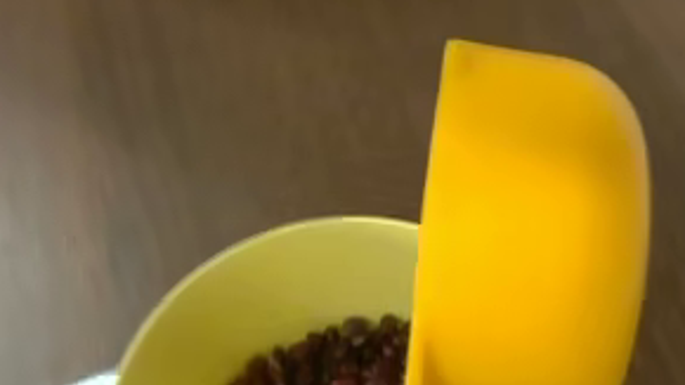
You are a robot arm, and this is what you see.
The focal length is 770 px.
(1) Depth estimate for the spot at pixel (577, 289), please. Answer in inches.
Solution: 4.3
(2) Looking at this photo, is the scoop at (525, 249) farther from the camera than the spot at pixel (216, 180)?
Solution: no
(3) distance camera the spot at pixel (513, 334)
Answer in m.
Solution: 0.109
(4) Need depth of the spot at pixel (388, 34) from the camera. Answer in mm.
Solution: 407
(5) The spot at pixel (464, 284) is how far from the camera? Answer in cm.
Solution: 10.9
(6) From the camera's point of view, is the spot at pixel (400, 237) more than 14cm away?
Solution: yes
